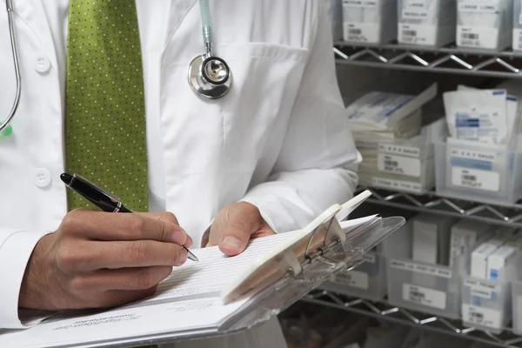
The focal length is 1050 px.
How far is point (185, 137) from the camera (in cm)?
99.1
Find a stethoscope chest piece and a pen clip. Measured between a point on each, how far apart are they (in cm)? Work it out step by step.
Stethoscope chest piece: at (210, 76), depth ~ 99.3 cm
Pen clip: at (96, 188), depth ~ 85.4 cm
Offset in the image plane ~ 13.5 cm
Depth offset = 99.3 - 85.4 = 13.9 cm
Total distance = sqrt(offset in the image plane**2 + depth offset**2) = sqrt(13.5**2 + 13.9**2) = 19.4 cm
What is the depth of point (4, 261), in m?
0.857
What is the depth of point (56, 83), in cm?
94.2
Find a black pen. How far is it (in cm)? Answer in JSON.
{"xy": [100, 197], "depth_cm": 85.9}
